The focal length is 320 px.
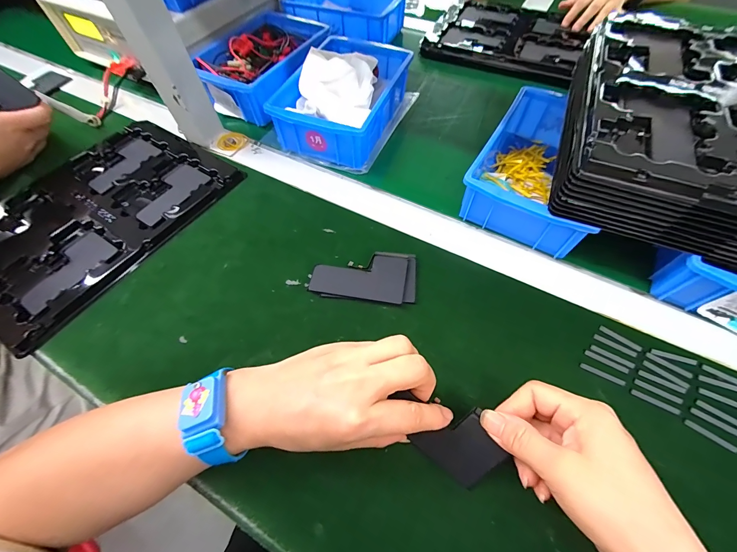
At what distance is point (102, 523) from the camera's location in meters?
0.215

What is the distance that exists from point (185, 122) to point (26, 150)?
182 millimetres

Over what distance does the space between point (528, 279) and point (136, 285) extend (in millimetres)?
406

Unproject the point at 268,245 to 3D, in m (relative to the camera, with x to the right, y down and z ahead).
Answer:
(-0.113, -0.035, 0.358)

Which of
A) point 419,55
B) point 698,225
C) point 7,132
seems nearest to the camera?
point 698,225

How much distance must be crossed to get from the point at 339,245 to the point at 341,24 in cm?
42.1

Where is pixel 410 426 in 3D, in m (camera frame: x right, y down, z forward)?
(0.027, 0.096, 0.203)

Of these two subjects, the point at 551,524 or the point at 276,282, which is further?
the point at 276,282

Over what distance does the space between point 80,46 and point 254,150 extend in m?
0.384

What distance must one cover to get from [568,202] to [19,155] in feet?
1.994

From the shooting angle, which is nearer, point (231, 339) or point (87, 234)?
point (231, 339)

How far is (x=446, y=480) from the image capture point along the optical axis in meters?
0.237

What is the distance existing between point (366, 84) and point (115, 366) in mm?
423

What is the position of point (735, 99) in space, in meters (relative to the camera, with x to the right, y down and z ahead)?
(0.328, -0.158, 0.282)

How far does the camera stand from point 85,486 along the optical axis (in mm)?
202

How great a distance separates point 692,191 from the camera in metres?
0.234

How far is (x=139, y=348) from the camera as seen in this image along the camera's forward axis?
11.80 inches

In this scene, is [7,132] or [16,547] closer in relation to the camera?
[16,547]

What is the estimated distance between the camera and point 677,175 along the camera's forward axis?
234 millimetres

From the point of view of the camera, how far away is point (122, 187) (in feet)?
1.282

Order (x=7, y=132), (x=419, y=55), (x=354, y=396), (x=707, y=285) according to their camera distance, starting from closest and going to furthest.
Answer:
(x=354, y=396) < (x=707, y=285) < (x=7, y=132) < (x=419, y=55)

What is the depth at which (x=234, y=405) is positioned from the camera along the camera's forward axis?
213 mm

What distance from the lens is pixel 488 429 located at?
0.216m
